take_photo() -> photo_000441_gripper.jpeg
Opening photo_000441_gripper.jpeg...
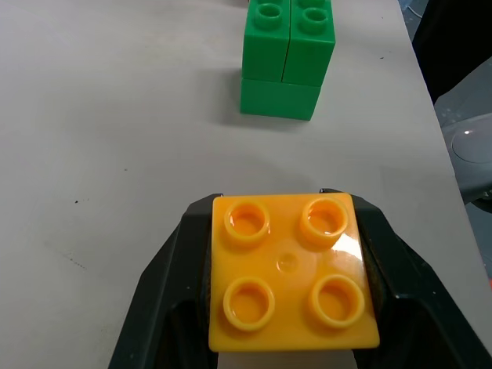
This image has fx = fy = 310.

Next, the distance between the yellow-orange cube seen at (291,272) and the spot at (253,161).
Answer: about 0.065 metres
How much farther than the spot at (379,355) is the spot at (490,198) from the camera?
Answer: about 0.246 metres
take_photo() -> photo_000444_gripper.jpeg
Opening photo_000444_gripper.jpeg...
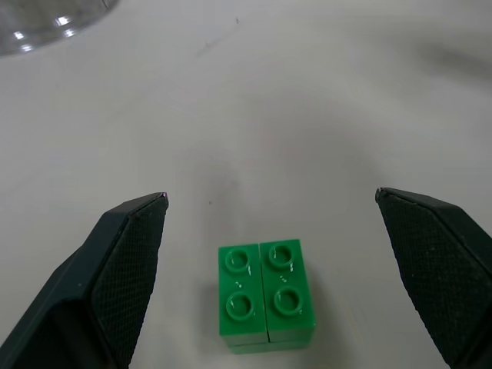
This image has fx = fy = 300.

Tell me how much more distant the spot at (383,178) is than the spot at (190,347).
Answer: about 0.041 metres
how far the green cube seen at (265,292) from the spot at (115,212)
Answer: about 0.063 metres
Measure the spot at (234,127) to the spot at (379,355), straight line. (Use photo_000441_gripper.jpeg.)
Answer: about 0.096 metres
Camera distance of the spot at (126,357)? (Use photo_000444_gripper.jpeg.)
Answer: about 0.067 metres
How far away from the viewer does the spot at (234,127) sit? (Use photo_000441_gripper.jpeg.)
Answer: about 0.132 metres
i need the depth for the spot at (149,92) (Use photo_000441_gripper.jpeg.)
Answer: about 0.140 metres
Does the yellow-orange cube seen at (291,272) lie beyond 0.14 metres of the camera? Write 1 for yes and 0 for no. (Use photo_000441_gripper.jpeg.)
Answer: 0
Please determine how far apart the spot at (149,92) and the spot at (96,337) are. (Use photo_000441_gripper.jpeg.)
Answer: about 0.101 metres
